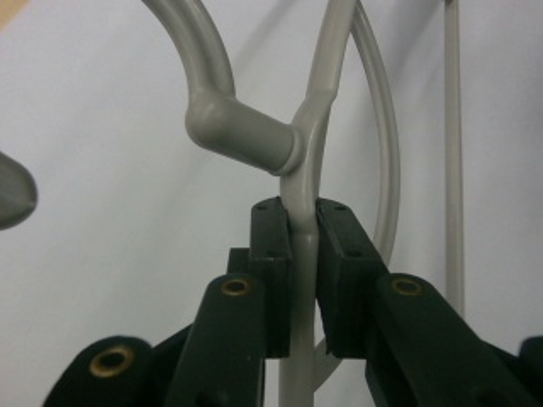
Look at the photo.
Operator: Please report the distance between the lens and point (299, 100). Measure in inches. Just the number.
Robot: 9.3
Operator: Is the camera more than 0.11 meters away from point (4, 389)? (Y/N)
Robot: Y.
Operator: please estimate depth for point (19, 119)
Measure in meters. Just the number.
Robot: 0.250
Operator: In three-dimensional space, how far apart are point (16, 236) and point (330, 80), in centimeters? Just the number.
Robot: 21.6
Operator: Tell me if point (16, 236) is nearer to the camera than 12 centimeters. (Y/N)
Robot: N.
